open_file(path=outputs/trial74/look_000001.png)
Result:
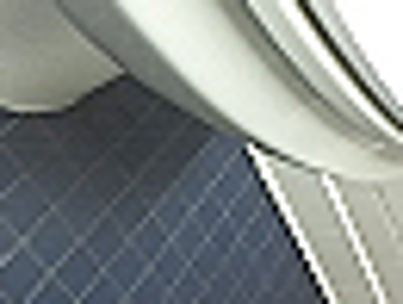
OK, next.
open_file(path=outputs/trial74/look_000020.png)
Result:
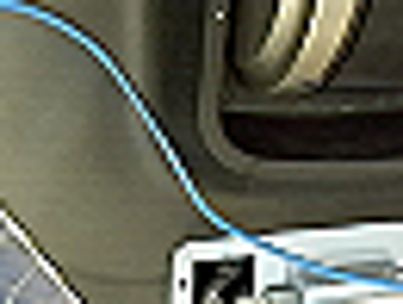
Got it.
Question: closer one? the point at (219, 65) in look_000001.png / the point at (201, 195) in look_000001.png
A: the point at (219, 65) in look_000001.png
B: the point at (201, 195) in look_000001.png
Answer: A

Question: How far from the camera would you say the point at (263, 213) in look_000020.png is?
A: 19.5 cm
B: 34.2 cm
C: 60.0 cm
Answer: B

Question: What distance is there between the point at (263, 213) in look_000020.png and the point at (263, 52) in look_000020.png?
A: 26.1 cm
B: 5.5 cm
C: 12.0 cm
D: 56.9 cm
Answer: C

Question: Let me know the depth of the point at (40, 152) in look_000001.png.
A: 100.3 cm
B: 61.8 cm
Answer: B

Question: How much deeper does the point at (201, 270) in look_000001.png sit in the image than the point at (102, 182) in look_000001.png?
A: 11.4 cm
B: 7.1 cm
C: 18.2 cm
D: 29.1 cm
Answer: A

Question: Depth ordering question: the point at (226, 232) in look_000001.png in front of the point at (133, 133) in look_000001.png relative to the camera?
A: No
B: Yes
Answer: A

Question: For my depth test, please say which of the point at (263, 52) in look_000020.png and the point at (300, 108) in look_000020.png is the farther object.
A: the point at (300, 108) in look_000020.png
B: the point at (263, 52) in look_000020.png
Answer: A

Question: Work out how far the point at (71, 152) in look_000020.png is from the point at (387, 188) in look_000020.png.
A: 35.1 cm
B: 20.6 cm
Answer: B

